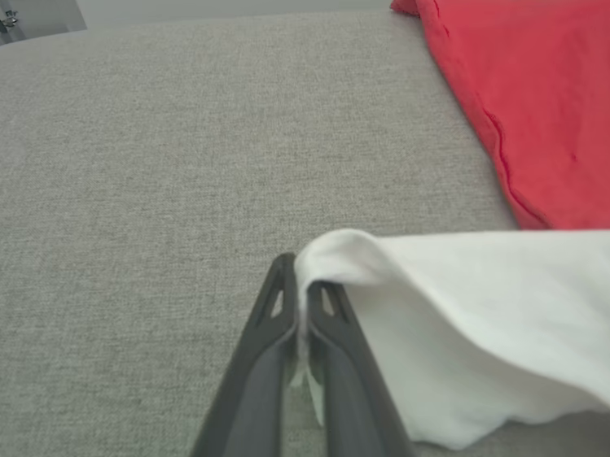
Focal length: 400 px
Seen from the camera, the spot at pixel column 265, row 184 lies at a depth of 179 mm.
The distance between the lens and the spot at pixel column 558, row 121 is 198 mm.
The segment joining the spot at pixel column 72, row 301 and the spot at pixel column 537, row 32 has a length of 291 mm.
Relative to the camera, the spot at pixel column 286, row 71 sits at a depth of 242 mm.
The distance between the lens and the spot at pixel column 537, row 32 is 246 mm.
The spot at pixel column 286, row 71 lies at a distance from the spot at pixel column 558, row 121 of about 148 mm.
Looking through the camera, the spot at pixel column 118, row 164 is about 192 mm away.
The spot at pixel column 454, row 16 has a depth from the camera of 259 mm.
